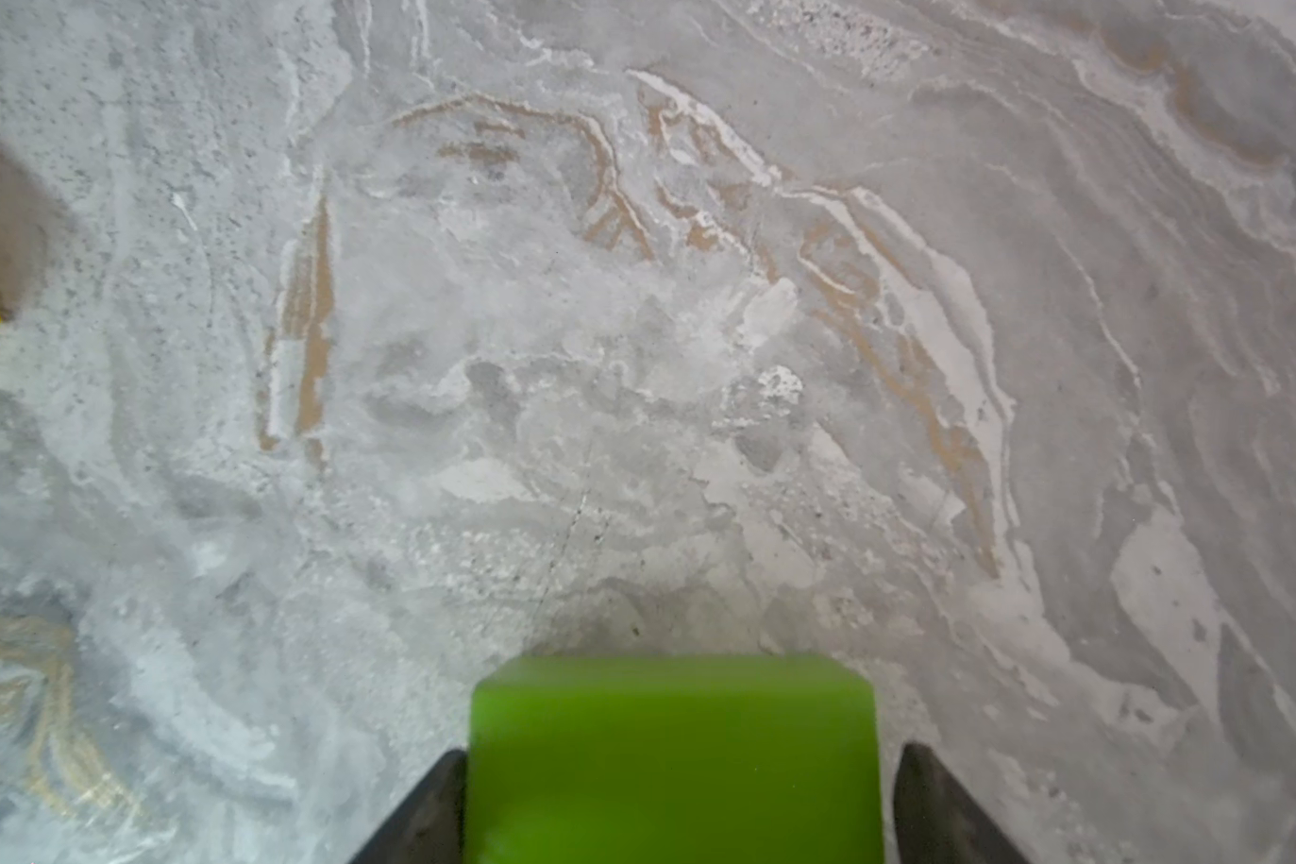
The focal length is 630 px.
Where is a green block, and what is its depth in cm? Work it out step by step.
Position in the image: (672, 784)
Endpoints: (467, 789), (880, 786)
Size in the image = √((880 − 467)² + (789 − 786)²) = 413 px
Actual size ≈ 5.8 cm
Depth = focal length × actual size ÷ size in the image = 630 × 5.8 ÷ 413 = 8.8 cm
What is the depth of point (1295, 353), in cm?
13.8
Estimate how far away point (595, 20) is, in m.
0.15
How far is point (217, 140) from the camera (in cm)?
14.1
